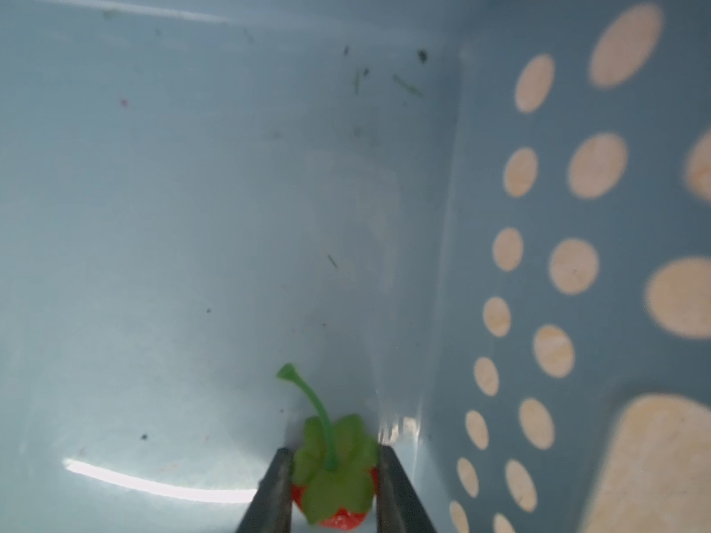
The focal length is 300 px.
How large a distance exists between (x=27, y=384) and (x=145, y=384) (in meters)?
0.03

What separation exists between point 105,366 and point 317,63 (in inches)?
3.59

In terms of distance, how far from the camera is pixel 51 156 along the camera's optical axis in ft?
0.21

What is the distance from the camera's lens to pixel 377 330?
89 mm

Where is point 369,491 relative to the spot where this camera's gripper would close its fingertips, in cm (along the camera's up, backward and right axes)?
(-0.7, 0.8, 0.9)

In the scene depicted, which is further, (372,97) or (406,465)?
(406,465)

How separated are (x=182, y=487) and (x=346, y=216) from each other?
3.66 inches

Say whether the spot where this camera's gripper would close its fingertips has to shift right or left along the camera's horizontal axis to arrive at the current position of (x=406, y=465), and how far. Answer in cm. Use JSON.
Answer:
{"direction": "right", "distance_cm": 2.3}

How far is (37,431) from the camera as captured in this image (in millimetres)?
76

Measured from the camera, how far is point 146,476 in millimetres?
85

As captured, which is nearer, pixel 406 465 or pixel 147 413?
pixel 147 413

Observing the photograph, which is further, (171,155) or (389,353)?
(389,353)

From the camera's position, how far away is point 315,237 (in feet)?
0.26

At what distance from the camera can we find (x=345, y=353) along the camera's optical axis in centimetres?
8.8

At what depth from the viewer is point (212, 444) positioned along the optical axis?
0.09 meters

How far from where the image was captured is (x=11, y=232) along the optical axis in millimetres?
65

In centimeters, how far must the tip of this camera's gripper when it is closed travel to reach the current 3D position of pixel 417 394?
3.0

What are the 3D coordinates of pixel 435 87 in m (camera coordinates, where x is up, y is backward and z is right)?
(0.042, -0.078, 0.020)

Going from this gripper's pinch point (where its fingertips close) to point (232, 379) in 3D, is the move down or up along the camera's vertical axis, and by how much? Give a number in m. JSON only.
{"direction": "up", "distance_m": 0.023}

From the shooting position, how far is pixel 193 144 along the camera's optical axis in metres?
0.07

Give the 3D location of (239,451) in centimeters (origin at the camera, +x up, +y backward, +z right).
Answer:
(-5.3, -8.9, -3.6)

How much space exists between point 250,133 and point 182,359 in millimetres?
59

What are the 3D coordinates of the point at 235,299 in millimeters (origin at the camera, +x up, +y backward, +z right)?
(-8, -79, -33)

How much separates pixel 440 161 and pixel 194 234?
6.6 centimetres
